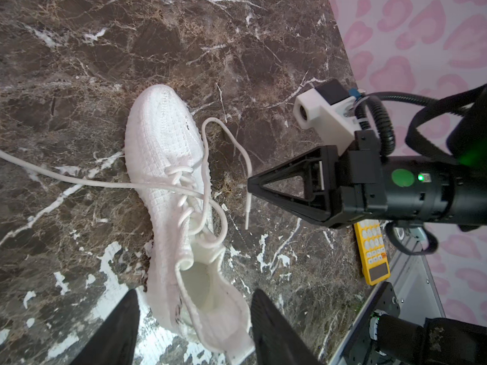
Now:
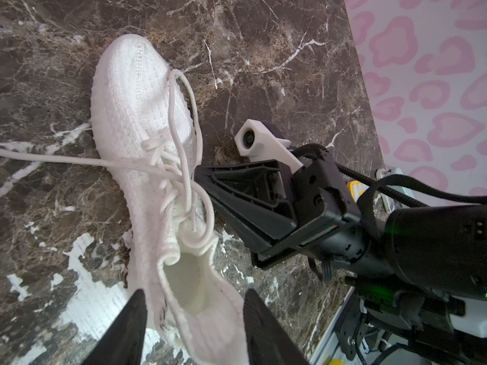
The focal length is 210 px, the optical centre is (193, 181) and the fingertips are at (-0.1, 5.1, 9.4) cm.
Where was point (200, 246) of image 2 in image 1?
[210, 255]
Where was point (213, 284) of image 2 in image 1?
[220, 288]
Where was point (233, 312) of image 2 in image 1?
[236, 310]
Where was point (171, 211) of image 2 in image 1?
[187, 224]
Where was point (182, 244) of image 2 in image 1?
[195, 253]
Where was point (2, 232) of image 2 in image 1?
[52, 236]
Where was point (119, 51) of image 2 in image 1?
[149, 98]
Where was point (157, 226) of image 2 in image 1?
[175, 236]
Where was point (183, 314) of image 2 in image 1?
[195, 309]
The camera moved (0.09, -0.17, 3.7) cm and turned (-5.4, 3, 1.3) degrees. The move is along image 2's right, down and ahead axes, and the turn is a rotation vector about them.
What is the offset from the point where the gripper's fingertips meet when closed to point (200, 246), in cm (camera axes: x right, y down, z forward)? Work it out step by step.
Same point in image 1: (210, 255)
Lens distortion: small, but non-square pixels can throw off triangulation
Depth ≈ 14.7 cm
Right of the camera ≈ 0.4 cm
Down from the camera ≈ 4.3 cm
From the fingertips = (right, down, depth) - fingertips = (0.4, 4.3, 14.7) - (-0.1, 5.1, 9.4) = (0.5, -0.8, 5.3) cm
Between the fingers? no
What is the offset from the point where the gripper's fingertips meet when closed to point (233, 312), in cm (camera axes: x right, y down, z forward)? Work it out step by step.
Same point in image 1: (236, 310)
Lens distortion: small
Corrected for the turn = (236, 310) rotated by (5.4, -3, -1.3) degrees = (225, 282)
Parallax in y = 282 - 312 = -30 px
Pixels from centre = 282 - 181 = 101 px
Depth = (focal length * move down - pixels from centre * move ahead) / parallax = (210 * (-0.17) - 101 * 3.7) / (-30) = (-35.7 - 373.7) / (-30) = -409.4 / (-30) = 13.6 cm
Right of the camera ≈ 2.6 cm
Down from the camera ≈ 7.9 cm
From the fingertips = (right, down, depth) - fingertips = (2.6, 7.9, 13.6) - (-0.1, 5.1, 9.4) = (2.7, 2.8, 4.2) cm
Between the fingers? no
